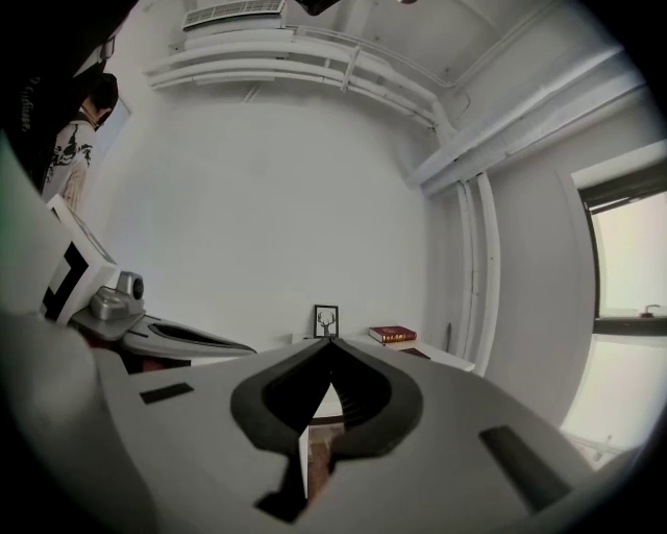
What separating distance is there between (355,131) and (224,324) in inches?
71.02

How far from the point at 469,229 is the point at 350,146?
1131 mm

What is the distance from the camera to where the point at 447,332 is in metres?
1.17

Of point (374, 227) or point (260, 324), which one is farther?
point (374, 227)

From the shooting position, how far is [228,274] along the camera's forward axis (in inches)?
33.08

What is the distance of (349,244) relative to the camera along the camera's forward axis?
104.2 centimetres

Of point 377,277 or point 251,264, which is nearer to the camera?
point 251,264

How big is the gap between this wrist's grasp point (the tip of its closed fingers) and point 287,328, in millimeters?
898

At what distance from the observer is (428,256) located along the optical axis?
120.1cm

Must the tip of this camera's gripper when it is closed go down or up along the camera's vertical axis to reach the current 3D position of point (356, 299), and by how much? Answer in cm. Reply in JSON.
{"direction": "down", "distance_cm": 18.6}

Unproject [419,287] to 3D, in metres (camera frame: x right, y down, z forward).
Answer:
(0.668, 0.187, 1.147)

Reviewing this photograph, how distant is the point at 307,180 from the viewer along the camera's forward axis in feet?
3.32

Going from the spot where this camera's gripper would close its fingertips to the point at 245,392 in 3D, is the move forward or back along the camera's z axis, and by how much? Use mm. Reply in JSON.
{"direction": "back", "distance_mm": 61}

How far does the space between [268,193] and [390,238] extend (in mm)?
910

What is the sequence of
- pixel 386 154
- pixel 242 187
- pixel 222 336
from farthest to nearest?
pixel 386 154
pixel 242 187
pixel 222 336

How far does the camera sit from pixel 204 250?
815 millimetres

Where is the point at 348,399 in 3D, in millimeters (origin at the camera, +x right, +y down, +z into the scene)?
(9, 86, 81)

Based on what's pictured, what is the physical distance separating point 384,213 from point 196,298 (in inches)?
55.44

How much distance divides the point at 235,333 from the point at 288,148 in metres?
1.32

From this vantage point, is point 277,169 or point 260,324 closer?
point 260,324

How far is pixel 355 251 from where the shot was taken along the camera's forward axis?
3.437 ft

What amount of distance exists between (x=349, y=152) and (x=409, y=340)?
56.90 inches

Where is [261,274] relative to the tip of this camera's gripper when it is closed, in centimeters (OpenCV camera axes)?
(-43.2, 1.4, 78.2)

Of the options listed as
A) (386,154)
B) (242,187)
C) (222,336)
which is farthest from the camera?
(386,154)

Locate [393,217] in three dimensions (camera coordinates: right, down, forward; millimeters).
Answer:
(454, -357, 1151)

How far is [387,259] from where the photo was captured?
110.1 cm

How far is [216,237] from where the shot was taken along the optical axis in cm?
83.9
